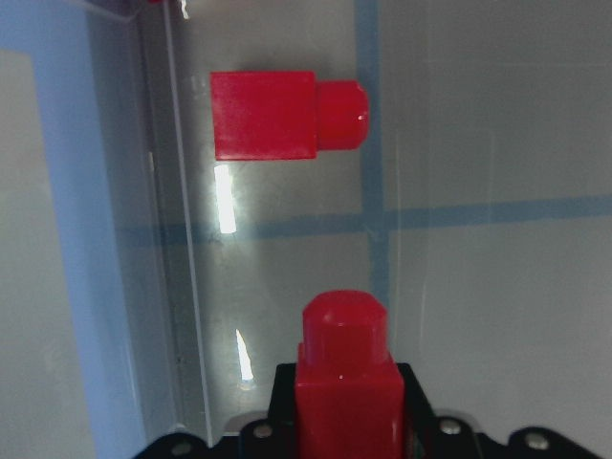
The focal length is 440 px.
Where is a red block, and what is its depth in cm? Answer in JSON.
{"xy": [349, 382], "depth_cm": 12.4}
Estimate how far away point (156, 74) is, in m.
0.19
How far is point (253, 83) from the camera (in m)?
0.16
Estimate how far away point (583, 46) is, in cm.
19.3
